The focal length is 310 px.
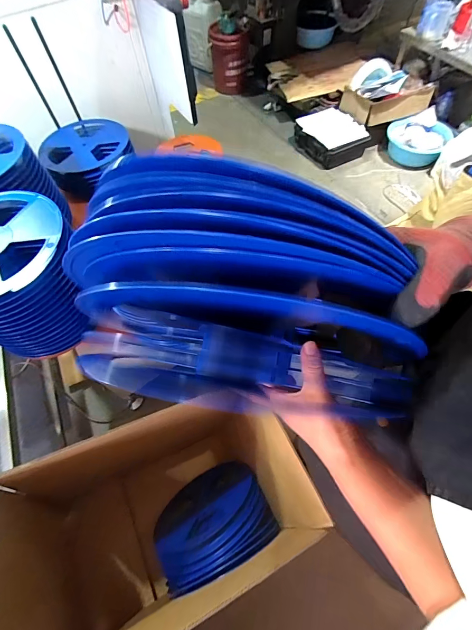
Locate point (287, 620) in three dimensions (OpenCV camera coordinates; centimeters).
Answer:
(17.6, 104.4, 106.7)

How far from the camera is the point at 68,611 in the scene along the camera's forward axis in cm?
80.1

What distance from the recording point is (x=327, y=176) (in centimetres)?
189.3

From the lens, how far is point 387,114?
188.7 cm

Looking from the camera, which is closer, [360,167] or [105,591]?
[105,591]

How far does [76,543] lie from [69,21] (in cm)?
171.5

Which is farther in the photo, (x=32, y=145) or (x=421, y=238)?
(x=32, y=145)

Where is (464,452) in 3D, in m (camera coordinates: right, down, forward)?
(0.148, 0.089, 0.202)

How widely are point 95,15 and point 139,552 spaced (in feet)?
5.84

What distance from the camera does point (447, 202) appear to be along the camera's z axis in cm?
104.5

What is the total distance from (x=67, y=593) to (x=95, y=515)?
0.21 meters

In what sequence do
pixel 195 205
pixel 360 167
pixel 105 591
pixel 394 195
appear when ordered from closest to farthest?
pixel 195 205 → pixel 105 591 → pixel 394 195 → pixel 360 167

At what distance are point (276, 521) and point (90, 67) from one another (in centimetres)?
171.9

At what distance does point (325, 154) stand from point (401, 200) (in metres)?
0.54

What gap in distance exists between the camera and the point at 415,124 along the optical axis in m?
1.92

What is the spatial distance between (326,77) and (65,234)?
2.31m

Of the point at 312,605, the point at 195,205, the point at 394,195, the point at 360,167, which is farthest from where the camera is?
the point at 360,167

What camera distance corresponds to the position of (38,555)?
863mm

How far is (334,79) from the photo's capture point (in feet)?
7.11

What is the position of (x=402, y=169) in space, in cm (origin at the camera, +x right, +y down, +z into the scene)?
(102.8, -89.9, 192.2)

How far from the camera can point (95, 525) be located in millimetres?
1002

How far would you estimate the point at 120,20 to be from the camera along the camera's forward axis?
1.13 meters

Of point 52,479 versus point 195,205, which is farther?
point 52,479
